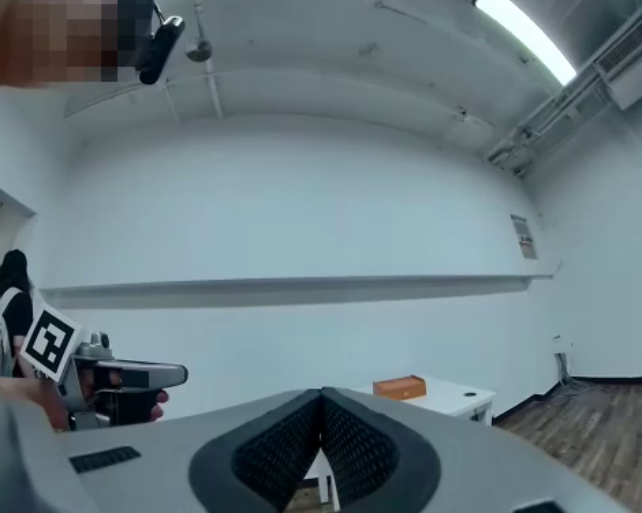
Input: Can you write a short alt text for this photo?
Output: A wide-angle view from a gripper shows a white-walled room with a hand-held device at the left and a small table near the far wall.
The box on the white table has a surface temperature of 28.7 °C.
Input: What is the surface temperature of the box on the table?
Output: The box's surface temperature is 28.7 °C.
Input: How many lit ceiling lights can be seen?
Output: One lit ceiling light can be seen.
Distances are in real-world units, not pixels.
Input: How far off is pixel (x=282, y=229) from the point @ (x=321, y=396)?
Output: The vector from the point @ (x=321, y=396) to pixel (x=282, y=229) has a length of 1.4 m.
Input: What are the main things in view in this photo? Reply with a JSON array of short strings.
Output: ["dark gripper jaws", "hand-held device", "black-and-white square marker", "hand", "white table", "orange-brown box", "ceiling light", "white walls", "wood-look floor", "cables"]
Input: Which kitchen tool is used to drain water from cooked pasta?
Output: A colander
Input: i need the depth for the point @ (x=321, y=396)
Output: Measured from the camera, the point @ (x=321, y=396) is 0.1 m away.
